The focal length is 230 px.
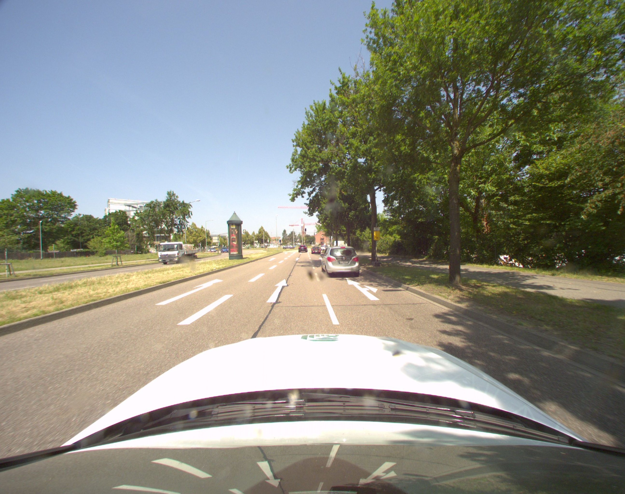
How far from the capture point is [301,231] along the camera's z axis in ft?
205

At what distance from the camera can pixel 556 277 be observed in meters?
8.68

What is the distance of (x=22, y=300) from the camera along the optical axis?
20.7ft

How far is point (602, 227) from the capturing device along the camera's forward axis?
889cm

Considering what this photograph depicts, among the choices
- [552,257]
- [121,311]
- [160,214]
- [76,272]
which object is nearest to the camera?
[121,311]

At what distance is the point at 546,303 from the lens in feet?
17.7

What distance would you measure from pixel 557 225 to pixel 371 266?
9.77 meters

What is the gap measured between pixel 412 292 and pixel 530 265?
909 cm

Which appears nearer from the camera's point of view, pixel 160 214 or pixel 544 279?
pixel 544 279

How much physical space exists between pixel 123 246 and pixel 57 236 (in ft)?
227

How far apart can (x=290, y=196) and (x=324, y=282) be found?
12.1 meters

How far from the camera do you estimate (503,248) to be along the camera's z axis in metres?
13.2

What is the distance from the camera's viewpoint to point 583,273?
361 inches

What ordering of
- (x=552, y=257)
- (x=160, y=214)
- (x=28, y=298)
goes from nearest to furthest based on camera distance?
(x=28, y=298), (x=552, y=257), (x=160, y=214)

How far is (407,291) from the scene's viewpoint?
790 centimetres

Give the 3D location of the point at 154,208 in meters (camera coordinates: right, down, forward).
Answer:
(-23.16, -5.22, 33.29)

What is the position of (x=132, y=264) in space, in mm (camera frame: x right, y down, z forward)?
(-24028, 2378, 30470)

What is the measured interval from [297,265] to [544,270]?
48.6ft

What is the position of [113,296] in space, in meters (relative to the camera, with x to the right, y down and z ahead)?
(-5.93, 1.46, 6.83)

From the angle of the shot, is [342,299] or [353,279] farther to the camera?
[353,279]

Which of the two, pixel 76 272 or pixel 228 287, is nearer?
pixel 228 287

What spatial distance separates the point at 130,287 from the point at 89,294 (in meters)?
1.18

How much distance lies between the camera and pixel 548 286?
7186 millimetres
